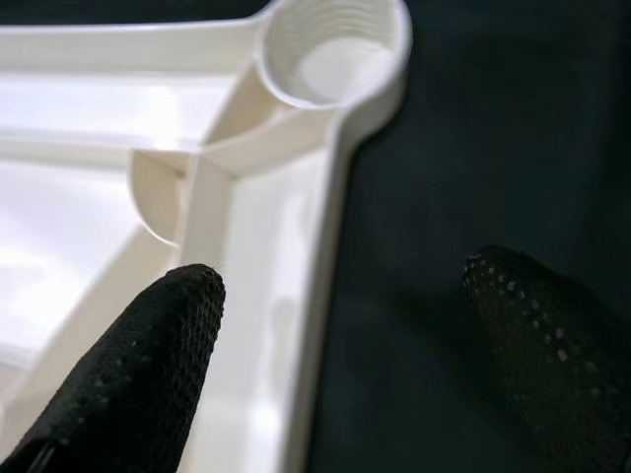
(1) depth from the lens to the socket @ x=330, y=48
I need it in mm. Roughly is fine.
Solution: 161 mm
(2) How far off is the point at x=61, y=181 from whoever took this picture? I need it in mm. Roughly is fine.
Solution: 188 mm
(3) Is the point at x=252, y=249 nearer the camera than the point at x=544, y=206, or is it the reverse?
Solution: the point at x=544, y=206
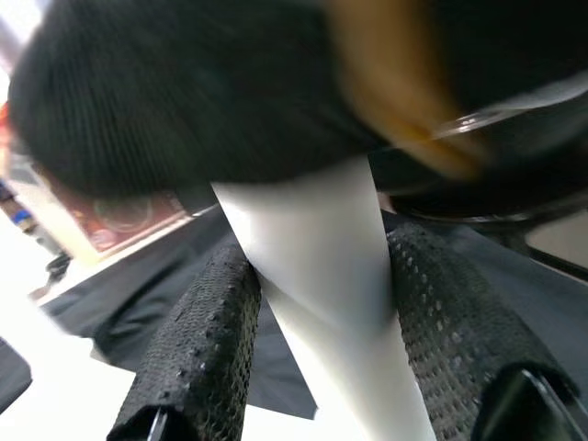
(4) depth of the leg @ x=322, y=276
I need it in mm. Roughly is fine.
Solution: 80 mm
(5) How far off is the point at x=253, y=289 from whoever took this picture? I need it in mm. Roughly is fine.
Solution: 85 mm
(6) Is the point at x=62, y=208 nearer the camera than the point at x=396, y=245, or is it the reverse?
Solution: the point at x=396, y=245
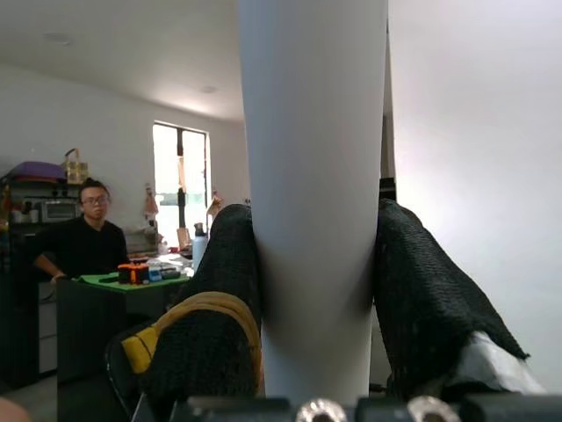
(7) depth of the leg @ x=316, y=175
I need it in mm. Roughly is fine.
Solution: 70 mm
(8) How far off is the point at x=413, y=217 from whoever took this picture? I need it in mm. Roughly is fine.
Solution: 87 mm
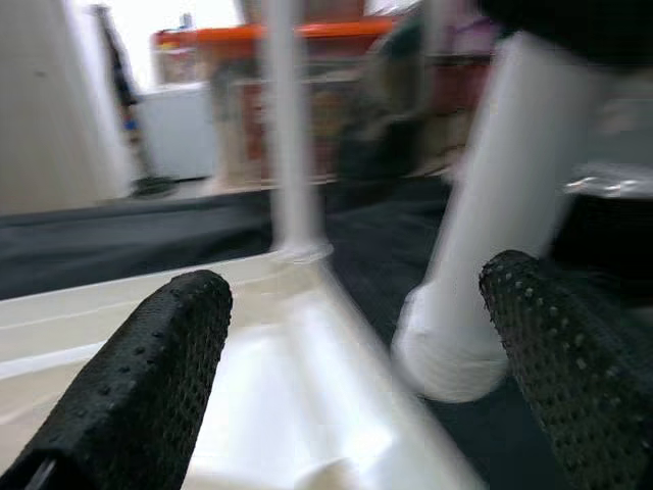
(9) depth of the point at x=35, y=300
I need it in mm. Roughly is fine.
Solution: 343 mm
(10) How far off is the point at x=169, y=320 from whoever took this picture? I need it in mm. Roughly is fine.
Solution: 72 mm
